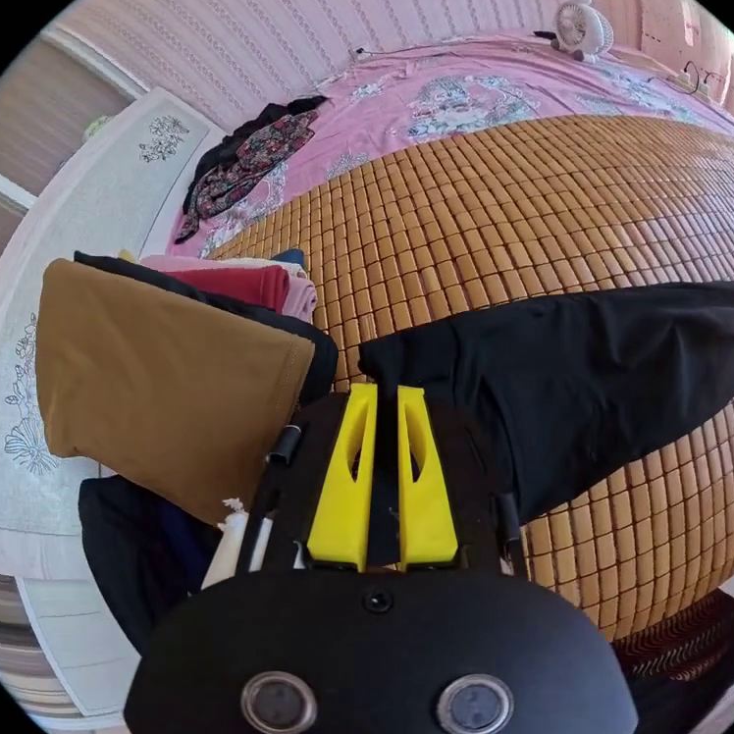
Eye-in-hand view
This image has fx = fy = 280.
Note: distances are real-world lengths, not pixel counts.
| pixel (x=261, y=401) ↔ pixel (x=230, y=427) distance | 44 millimetres |
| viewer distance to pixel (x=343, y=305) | 426 millimetres |
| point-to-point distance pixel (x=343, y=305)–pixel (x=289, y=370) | 189 millimetres |
